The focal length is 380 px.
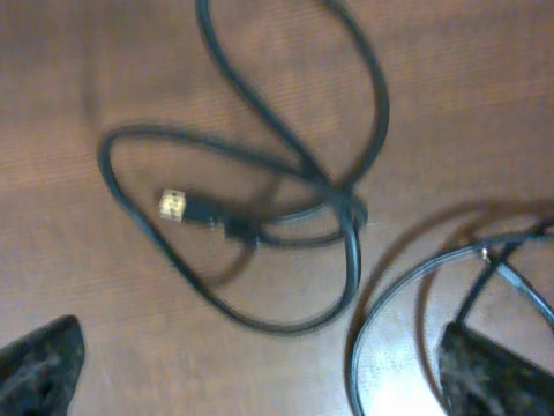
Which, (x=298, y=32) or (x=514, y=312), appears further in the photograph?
(x=514, y=312)

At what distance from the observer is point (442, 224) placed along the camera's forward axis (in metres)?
0.23

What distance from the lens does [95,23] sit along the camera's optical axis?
0.668 feet

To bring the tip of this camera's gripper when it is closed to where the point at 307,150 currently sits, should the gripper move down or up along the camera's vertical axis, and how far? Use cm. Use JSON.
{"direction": "up", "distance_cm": 6.7}

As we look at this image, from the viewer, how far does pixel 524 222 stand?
0.747 feet

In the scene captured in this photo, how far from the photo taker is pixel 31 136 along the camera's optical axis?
207mm

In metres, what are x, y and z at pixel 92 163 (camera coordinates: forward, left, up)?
(0.210, 0.105, 0.025)

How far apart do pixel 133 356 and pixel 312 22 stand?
220mm

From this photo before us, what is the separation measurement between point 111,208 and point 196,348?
9.6cm

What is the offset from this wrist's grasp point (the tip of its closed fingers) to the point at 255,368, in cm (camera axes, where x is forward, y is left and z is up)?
(13.0, 1.0, -6.2)

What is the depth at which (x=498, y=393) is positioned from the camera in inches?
2.93

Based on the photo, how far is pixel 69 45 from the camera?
20.4 cm

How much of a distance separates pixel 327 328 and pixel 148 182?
0.14 m

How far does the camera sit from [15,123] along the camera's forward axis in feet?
0.67

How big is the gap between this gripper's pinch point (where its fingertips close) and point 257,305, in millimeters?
130

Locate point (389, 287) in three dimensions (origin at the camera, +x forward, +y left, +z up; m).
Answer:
(0.226, -0.067, -0.047)

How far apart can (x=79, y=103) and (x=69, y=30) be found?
4.0cm

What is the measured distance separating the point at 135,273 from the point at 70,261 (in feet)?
0.12

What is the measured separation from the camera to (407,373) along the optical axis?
0.23m

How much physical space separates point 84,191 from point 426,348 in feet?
0.73

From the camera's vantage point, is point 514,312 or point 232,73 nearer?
point 232,73

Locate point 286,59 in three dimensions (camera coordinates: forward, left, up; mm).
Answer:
(212, -5, 84)

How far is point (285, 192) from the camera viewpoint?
21.8 cm

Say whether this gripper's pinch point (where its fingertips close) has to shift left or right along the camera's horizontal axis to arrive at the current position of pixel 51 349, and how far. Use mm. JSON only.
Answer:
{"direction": "left", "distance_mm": 46}
